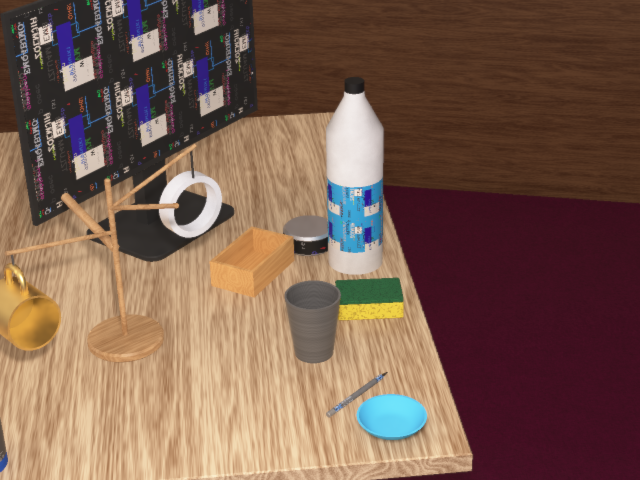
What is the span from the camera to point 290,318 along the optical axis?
1.676 m

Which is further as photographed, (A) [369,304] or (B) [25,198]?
(B) [25,198]

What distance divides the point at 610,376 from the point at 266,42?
1.655m

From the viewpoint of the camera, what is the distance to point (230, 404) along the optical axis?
5.319 feet

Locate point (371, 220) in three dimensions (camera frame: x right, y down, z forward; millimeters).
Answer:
(80, -30, 1874)

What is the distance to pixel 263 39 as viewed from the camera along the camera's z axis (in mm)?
4091

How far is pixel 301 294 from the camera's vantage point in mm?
1713

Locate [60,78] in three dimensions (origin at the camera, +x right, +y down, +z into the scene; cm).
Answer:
(-38.3, -23.9, 178.1)

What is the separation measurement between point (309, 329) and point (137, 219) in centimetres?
52.1

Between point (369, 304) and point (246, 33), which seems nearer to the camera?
point (369, 304)

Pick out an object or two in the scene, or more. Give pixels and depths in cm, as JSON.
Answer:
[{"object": "can", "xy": [308, 234], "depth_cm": 195.9}, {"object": "sponge", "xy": [370, 299], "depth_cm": 178.3}]

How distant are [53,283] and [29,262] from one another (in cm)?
8.6

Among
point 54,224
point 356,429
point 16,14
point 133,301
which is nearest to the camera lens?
point 356,429

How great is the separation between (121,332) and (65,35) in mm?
442

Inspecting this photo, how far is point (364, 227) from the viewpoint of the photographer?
1874 mm

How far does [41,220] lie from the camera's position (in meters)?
1.829

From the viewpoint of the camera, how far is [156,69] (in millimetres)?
1947

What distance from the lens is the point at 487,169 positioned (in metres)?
4.158
